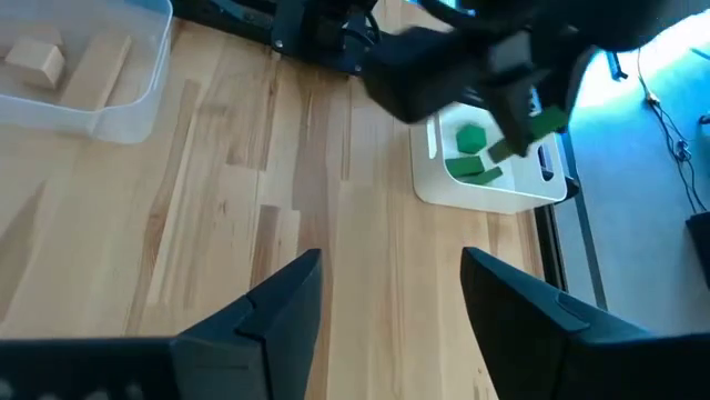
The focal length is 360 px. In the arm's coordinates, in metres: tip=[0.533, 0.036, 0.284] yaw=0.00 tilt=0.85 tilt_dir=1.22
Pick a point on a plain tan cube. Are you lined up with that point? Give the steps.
Plain tan cube: at (36, 59)
Going straight down, the gripper lands at: (265, 331)
Offset right in the image ~ -0.236 m
Offset up in the image ~ 0.222 m
Image right, in the arm's axes = (cos(yaw), sin(yaw)) = (cos(0.00), sin(0.00)) = (1.000, 0.000)
Image up, in the arm's axes = (-sin(yaw), cos(yaw)) = (0.000, 1.000)
Move = offset right * image right + offset up * image up = -0.236 * (1.000, 0.000) + 0.222 * (0.000, 1.000) = (-0.236, 0.222) m
New position = tip + move = (0.533, 0.036) + (-0.236, 0.222) = (0.297, 0.258) m
Distance to move = sqrt((-0.236)**2 + 0.222**2) = 0.324 m
Lined up (within 0.02 m)? 0.324 >= 0.02, so no
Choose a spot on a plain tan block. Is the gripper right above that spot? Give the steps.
Plain tan block: at (90, 87)
Going straight down, the gripper lands at: (265, 331)
Offset right in the image ~ -0.197 m
Offset up in the image ~ 0.216 m
Image right, in the arm's axes = (cos(yaw), sin(yaw)) = (cos(0.00), sin(0.00)) = (1.000, 0.000)
Image up, in the arm's axes = (-sin(yaw), cos(yaw)) = (0.000, 1.000)
Move = offset right * image right + offset up * image up = -0.197 * (1.000, 0.000) + 0.216 * (0.000, 1.000) = (-0.197, 0.216) m
New position = tip + move = (0.533, 0.036) + (-0.197, 0.216) = (0.336, 0.252) m
Distance to move = sqrt((-0.197)**2 + 0.216**2) = 0.292 m
Lined up (within 0.02 m)? 0.292 >= 0.02, so no
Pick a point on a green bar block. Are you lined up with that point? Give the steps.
Green bar block: at (492, 176)
Going straight down, the gripper lands at: (265, 331)
Offset right in the image ~ 0.294 m
Offset up in the image ~ 0.217 m
Image right, in the arm's axes = (cos(yaw), sin(yaw)) = (cos(0.00), sin(0.00)) = (1.000, 0.000)
Image up, in the arm's axes = (-sin(yaw), cos(yaw)) = (0.000, 1.000)
Move = offset right * image right + offset up * image up = 0.294 * (1.000, 0.000) + 0.217 * (0.000, 1.000) = (0.294, 0.217) m
New position = tip + move = (0.533, 0.036) + (0.294, 0.217) = (0.827, 0.253) m
Distance to move = sqrt(0.294**2 + 0.217**2) = 0.365 m
Lined up (within 0.02 m)? 0.365 >= 0.02, so no
